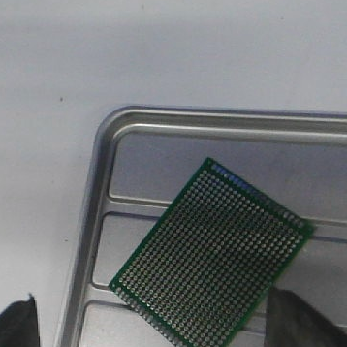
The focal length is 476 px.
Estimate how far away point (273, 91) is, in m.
0.238
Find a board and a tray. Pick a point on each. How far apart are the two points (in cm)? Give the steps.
Board: pixel (212, 261), depth ≈ 22.2 cm
Tray: pixel (125, 134), depth ≈ 25.1 cm
Offset across the image ≈ 7.6 cm
Depth offset = 25.1 - 22.2 = 2.9 cm
Distance = √(offset across the image² + depth offset²) = √(7.6² + 2.9²) = 8.1 cm
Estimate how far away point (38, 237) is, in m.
0.252
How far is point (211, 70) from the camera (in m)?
0.250
